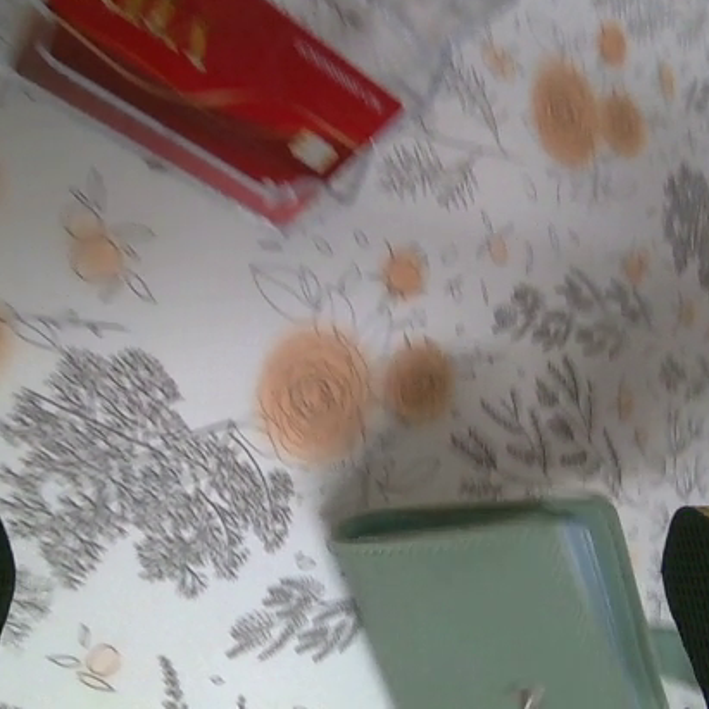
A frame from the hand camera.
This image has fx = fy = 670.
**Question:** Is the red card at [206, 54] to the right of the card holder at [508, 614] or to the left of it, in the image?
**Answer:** left

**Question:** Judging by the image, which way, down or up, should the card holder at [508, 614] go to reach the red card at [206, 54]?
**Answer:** up

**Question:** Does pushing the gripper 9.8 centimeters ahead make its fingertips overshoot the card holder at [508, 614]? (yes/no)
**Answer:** yes

